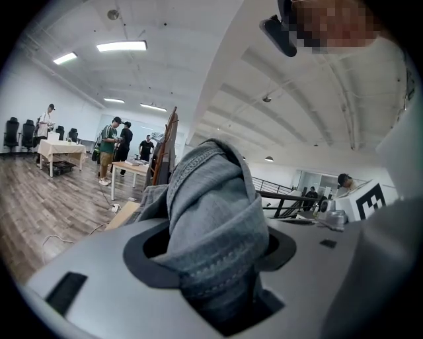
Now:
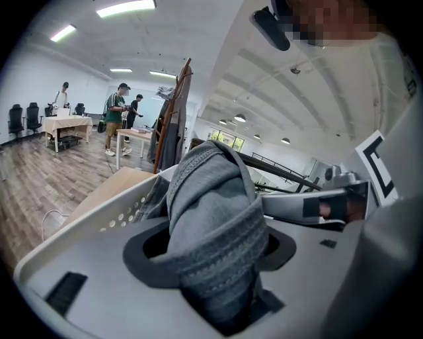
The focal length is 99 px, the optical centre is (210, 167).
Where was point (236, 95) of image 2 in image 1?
[220, 123]
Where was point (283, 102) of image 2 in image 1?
[262, 125]
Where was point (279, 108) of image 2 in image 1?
[259, 131]
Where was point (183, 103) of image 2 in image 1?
[172, 144]
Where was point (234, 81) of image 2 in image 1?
[217, 112]
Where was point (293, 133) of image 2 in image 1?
[275, 151]
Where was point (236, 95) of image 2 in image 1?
[219, 124]
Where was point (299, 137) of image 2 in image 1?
[281, 153]
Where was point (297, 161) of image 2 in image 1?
[283, 176]
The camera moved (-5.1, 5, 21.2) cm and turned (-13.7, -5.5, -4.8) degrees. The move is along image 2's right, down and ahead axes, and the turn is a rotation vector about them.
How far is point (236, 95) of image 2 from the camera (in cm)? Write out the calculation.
In image 1: (219, 124)
Lens distortion: too large to triangulate
Depth ≈ 422.3 cm
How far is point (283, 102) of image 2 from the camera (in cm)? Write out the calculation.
In image 1: (262, 125)
Lens distortion: too large to triangulate
Depth ≈ 333.7 cm
